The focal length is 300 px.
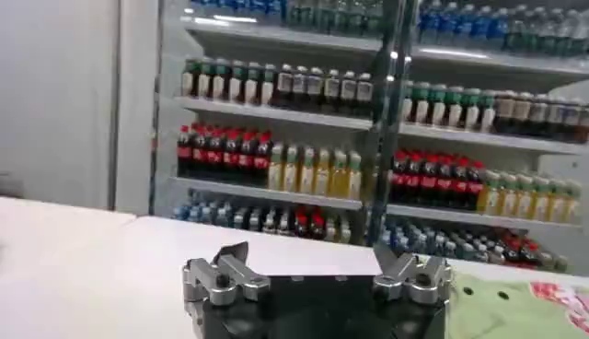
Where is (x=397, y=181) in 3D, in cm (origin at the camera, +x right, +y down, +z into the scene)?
(45.4, 3.4, 135.5)

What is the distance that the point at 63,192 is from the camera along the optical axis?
6.752ft

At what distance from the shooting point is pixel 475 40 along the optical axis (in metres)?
1.35

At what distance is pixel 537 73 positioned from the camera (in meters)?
1.35

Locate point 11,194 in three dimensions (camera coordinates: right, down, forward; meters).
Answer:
(-1.960, 0.147, 2.084)

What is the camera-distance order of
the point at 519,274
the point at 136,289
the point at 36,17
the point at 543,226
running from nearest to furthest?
the point at 136,289 → the point at 519,274 → the point at 543,226 → the point at 36,17

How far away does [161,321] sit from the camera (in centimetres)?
35.6

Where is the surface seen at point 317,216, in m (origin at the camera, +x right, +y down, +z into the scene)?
(0.102, 0.205, 1.437)

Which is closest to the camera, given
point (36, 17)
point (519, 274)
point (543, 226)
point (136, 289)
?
point (136, 289)

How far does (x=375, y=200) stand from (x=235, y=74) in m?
0.83

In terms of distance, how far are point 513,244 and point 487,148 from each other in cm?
52.2

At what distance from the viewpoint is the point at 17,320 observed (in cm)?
33.1

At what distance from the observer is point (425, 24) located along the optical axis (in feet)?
4.39

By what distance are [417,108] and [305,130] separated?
1.878ft

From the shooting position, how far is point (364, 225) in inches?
51.36

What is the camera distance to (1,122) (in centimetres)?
199.3

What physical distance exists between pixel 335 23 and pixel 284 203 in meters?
0.89

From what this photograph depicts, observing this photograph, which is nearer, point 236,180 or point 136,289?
point 136,289

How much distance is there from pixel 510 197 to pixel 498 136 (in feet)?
0.92

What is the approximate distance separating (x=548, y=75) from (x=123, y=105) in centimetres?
234.3

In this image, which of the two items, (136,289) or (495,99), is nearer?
(136,289)

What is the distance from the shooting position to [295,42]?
1365 mm

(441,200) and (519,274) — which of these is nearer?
(519,274)
